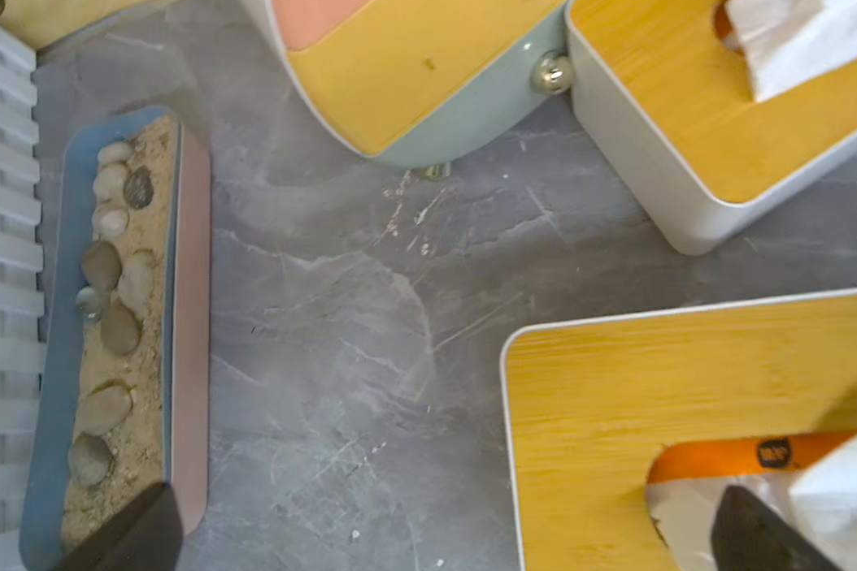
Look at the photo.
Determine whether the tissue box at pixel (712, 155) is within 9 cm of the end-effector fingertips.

No.

